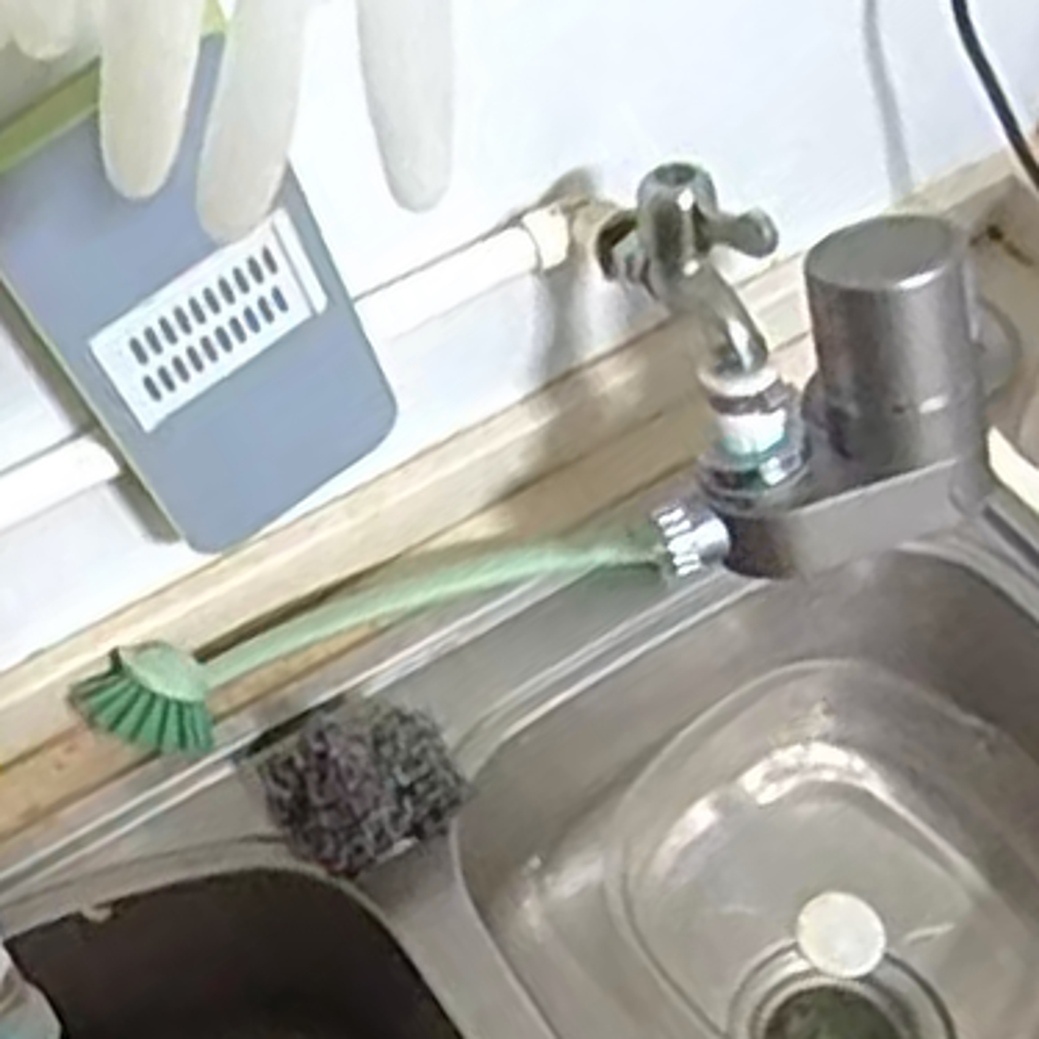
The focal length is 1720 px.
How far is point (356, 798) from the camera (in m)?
0.702
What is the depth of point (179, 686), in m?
0.754
